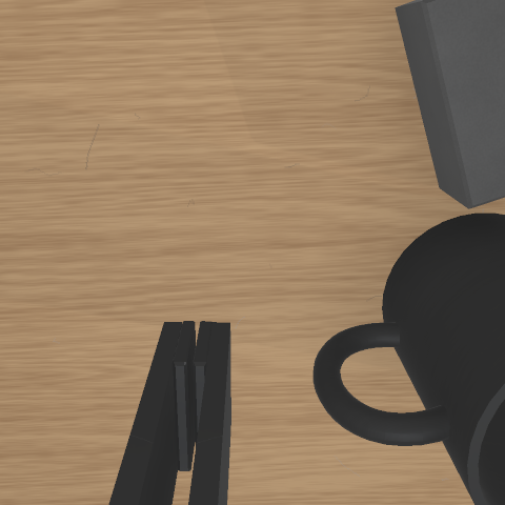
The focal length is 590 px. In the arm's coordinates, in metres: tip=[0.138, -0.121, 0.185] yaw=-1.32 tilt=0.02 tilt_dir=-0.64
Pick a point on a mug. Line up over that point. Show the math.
Mug: at (471, 355)
Going straight down, the gripper lands at: (219, 204)
Offset right in the picture ≈ 0.077 m
Offset up in the picture ≈ -0.024 m
Picture right, in the arm's axes = (cos(yaw), sin(yaw)) = (cos(-1.32), sin(-1.32)) = (0.248, -0.969)
Picture up, in the arm's axes = (-sin(yaw), cos(yaw)) = (0.969, 0.248)
Move = offset right × picture right + offset up × picture up = 0.077 × (0.248, -0.969) + (-0.024) × (0.969, 0.248) = (-0.004, -0.081) m
New position = tip + move = (0.138, -0.121) + (-0.004, -0.081) = (0.134, -0.202) m
Length of the move = √((-0.004)² + (-0.081)²) = 0.081 m
Already lined up (within 0.02 m)? 0.081 ≥ 0.02, so no
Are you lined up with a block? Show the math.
Block: at (483, 96)
Going straight down, the gripper lands at: (219, 204)
Offset right in the picture ≈ 0.089 m
Offset up in the picture ≈ 0.046 m
Picture right, in the arm's axes = (cos(yaw), sin(yaw)) = (cos(-1.32), sin(-1.32)) = (0.248, -0.969)
Picture up, in the arm's axes = (-sin(yaw), cos(yaw)) = (0.969, 0.248)
Move = offset right × picture right + offset up × picture up = 0.089 × (0.248, -0.969) + 0.046 × (0.969, 0.248) = (0.067, -0.075) m
New position = tip + move = (0.138, -0.121) + (0.067, -0.075) = (0.205, -0.196) m
Length of the move = √(0.067² + (-0.075)²) = 0.101 m
Lined up (within 0.02 m)? 0.101 ≥ 0.02, so no
